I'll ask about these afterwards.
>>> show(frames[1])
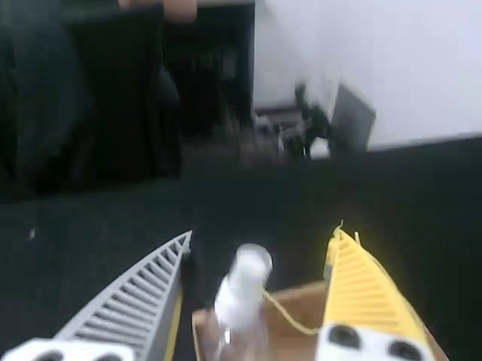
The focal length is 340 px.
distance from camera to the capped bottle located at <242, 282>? 0.158 metres
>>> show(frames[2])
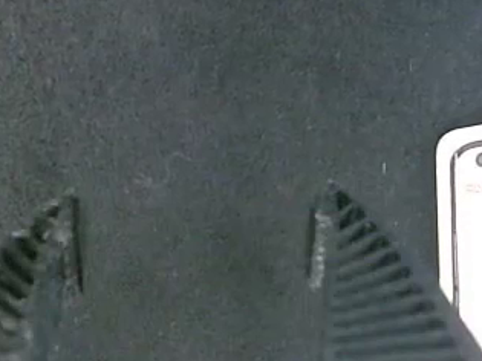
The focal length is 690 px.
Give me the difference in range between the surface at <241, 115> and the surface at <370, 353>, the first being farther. 0.125 metres
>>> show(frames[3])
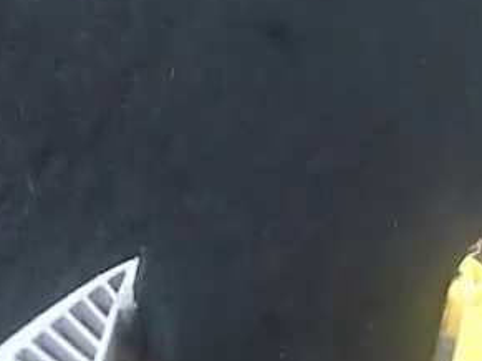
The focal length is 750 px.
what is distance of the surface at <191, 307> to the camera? 0.208 metres
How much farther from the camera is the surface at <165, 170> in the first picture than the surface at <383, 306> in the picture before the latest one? 0.608 metres
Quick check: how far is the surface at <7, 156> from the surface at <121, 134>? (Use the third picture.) 0.034 metres
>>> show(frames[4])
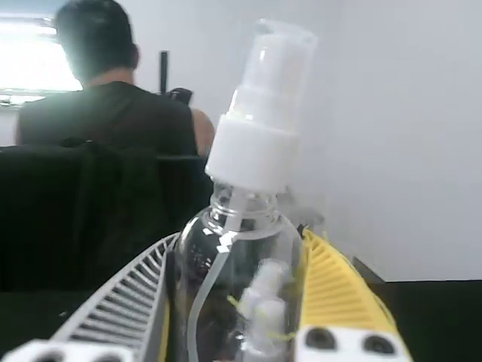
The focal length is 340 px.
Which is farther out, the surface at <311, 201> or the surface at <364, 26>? the surface at <311, 201>
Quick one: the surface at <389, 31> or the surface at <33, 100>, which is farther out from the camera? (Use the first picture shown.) the surface at <389, 31>
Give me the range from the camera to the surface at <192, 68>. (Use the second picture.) 0.213 metres
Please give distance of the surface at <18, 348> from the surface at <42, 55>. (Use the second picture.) 0.122 metres
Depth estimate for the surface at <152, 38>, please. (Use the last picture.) 1.909 metres
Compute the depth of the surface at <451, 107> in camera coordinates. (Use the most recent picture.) 0.946 metres
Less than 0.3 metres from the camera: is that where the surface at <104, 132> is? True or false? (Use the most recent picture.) false
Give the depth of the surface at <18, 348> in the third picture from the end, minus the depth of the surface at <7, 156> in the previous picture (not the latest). -0.116 metres
